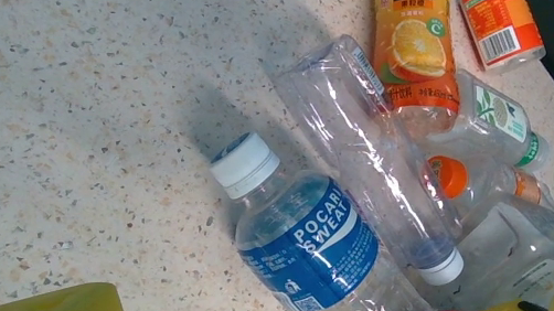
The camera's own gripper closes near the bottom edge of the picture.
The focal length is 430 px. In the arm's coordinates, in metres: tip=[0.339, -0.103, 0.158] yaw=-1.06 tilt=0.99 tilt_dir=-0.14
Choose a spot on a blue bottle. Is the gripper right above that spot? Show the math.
Blue bottle: pixel (306, 261)
Where the gripper would land: (123, 283)
Offset right in the image ≈ 0.063 m
Offset up in the image ≈ 0.010 m
Image right, in the arm's axes = (cos(yaw), sin(yaw)) = (cos(-1.06), sin(-1.06)) = (0.489, -0.872)
Image up, in the arm's axes = (-sin(yaw), cos(yaw)) = (0.872, 0.489)
Move = offset right × image right + offset up × image up = 0.063 × (0.489, -0.872) + 0.010 × (0.872, 0.489) = (0.040, -0.050) m
Goal = tip + move = (0.339, -0.103) + (0.040, -0.050) = (0.379, -0.153) m
Length of the move = √(0.040² + (-0.050)²) = 0.064 m
Lined up (within 0.02 m)? 0.064 ≥ 0.02, so no
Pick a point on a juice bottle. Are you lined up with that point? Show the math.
Juice bottle: pixel (413, 30)
Where the gripper would land: (123, 283)
Offset right in the image ≈ 0.155 m
Offset up in the image ≈ 0.168 m
Image right, in the arm's axes = (cos(yaw), sin(yaw)) = (cos(-1.06), sin(-1.06)) = (0.489, -0.872)
Image up, in the arm's axes = (-sin(yaw), cos(yaw)) = (0.872, 0.489)
Move = offset right × image right + offset up × image up = 0.155 × (0.489, -0.872) + 0.168 × (0.872, 0.489) = (0.222, -0.053) m
Goal = tip + move = (0.339, -0.103) + (0.222, -0.053) = (0.561, -0.156) m
Length of the move = √(0.222² + (-0.053)²) = 0.228 m
Lined up (within 0.02 m)? 0.228 ≥ 0.02, so no
